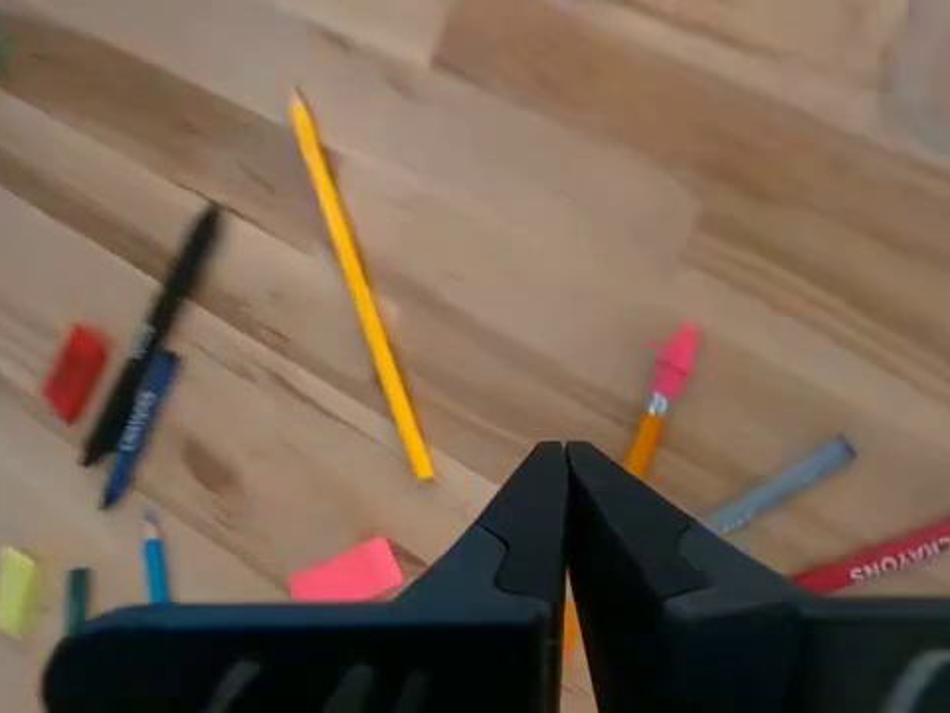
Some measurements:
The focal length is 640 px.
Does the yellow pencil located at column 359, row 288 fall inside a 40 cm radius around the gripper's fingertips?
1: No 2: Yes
2
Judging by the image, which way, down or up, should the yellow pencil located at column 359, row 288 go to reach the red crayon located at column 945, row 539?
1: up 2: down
2
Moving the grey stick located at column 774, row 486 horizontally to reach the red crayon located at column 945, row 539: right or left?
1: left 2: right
2
